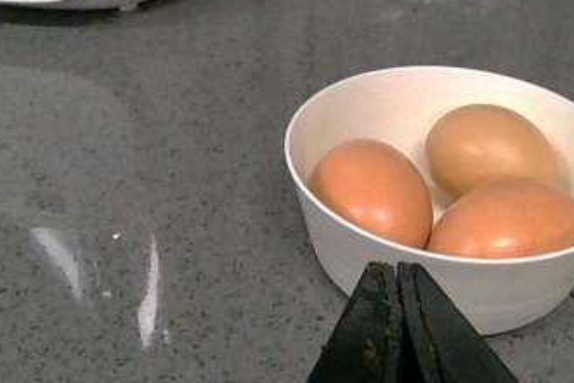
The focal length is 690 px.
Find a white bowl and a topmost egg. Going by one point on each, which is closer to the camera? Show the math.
White bowl: at (392, 106), depth ≈ 28.5 cm
Topmost egg: at (481, 144), depth ≈ 25.4 cm
Comparison: 25.4 < 28.5
Closer to the camera: topmost egg
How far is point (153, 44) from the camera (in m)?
0.42
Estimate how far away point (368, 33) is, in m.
0.44
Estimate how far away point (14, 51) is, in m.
0.40
